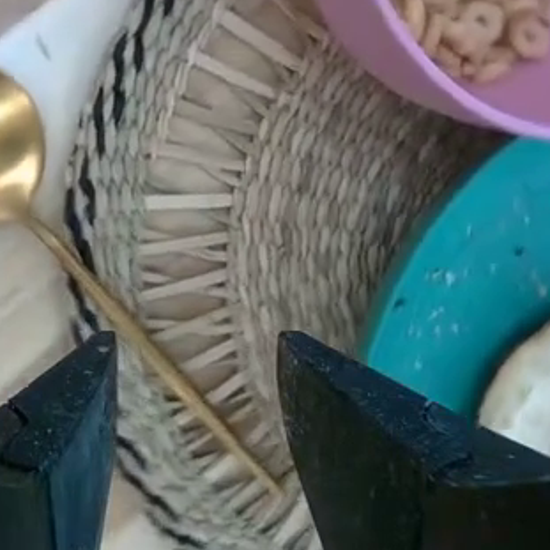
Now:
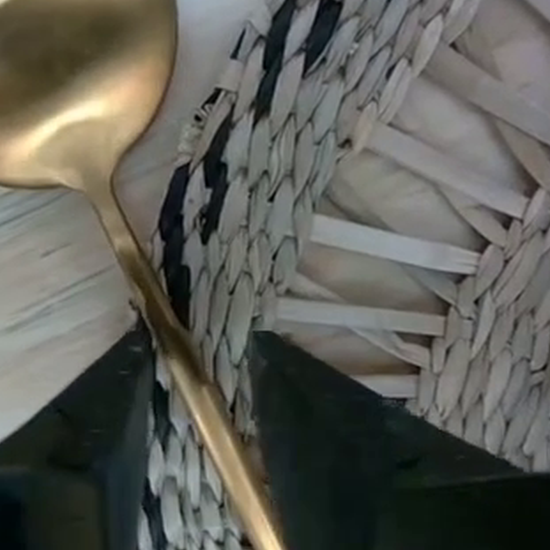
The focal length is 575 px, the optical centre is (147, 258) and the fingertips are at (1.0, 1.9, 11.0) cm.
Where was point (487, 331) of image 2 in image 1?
[249, 233]
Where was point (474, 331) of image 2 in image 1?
[243, 235]
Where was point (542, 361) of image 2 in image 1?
[280, 241]
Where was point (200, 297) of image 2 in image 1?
[98, 255]
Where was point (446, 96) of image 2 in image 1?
[190, 121]
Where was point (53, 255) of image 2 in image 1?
[10, 258]
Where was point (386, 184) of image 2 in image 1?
[175, 171]
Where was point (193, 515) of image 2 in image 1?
[131, 388]
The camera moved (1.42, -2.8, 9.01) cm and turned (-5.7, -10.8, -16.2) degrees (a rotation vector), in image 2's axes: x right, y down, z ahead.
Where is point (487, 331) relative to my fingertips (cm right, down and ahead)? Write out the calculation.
Same point in image 1: (249, 233)
Lens distortion: small
Without the rotation = (249, 233) rotated by (5.7, 10.8, 16.2) degrees = (377, 220)
Shift in y = 220 - 331 = -111 px
Pixels from centre = 220 - 258 = -38 px
Depth = (focal length * move down - pixels from centre * move ahead) / shift = (575 * (-2.8) - (-38) * 9.01) / (-111) = (-1610 - (-342.38)) / (-111) = -1267.62 / (-111) = 11.4 cm
Right of the camera = (x - centre x) * depth / focal length = (487 - 147) * 11.4 / 575 = 6.7 cm
Down from the camera = (y - centre y) * depth / focal length = (331 - 258) * 11.4 / 575 = 1.4 cm
From the fingertips = (right, down, depth) - fingertips = (6.7, 1.4, 11.4) - (1.0, 1.9, 11.0) = (5.7, -0.5, 0.4) cm
Is that point where the fingertips would close? no
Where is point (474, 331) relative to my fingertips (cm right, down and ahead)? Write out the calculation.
Same point in image 1: (243, 235)
Lens distortion: small
Without the rotation = (243, 235) rotated by (5.7, 10.8, 16.2) degrees = (370, 221)
Shift in y = 221 - 331 = -110 px
Pixels from centre = 221 - 258 = -37 px
Depth = (focal length * move down - pixels from centre * move ahead) / shift = (575 * (-2.8) - (-37) * 9.01) / (-110) = (-1610 - (-333.37)) / (-110) = -1276.63 / (-110) = 11.6 cm
Right of the camera = (x - centre x) * depth / focal length = (474 - 147) * 11.6 / 575 = 6.6 cm
Down from the camera = (y - centre y) * depth / focal length = (331 - 258) * 11.6 / 575 = 1.5 cm
From the fingertips = (right, down, depth) - fingertips = (6.6, 1.5, 11.6) - (1.0, 1.9, 11.0) = (5.6, -0.4, 0.6) cm
Is that point where the fingertips would close? no
